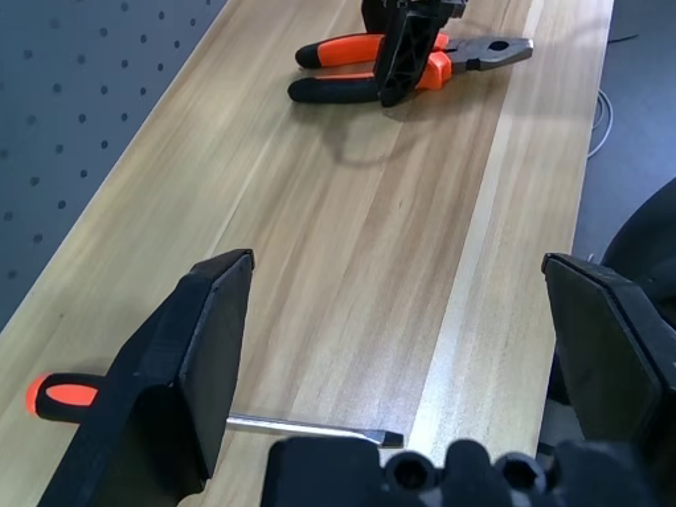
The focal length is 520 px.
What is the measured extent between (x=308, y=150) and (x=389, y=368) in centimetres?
14.9

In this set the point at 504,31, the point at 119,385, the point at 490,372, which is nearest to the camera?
the point at 119,385

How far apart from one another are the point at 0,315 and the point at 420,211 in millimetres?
241

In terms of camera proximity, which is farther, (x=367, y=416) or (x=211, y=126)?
(x=211, y=126)

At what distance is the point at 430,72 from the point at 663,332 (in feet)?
0.865

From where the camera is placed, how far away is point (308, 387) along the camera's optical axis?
0.251 m

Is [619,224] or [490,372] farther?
[619,224]

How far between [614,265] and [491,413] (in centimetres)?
29.4

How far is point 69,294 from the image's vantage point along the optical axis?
1.008ft

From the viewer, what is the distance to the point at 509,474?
2.39 inches

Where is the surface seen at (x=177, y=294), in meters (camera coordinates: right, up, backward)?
(-0.030, -0.008, -0.100)

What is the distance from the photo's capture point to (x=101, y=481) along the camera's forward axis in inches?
2.64

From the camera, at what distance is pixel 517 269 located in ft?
0.845

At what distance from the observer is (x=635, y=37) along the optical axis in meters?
1.092

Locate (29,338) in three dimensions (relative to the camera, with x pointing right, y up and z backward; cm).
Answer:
(-17.1, -4.7, -29.7)

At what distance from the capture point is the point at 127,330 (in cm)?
28.7

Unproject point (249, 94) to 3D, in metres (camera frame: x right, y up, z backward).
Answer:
(-0.061, 0.110, -0.361)

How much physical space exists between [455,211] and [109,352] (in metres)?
0.200

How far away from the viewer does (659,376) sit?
79 mm

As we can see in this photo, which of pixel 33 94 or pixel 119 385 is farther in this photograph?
pixel 33 94

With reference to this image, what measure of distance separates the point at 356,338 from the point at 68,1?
0.245m

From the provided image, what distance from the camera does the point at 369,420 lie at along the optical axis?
0.776 feet

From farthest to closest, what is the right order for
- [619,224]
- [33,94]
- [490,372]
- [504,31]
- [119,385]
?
[619,224]
[504,31]
[33,94]
[490,372]
[119,385]
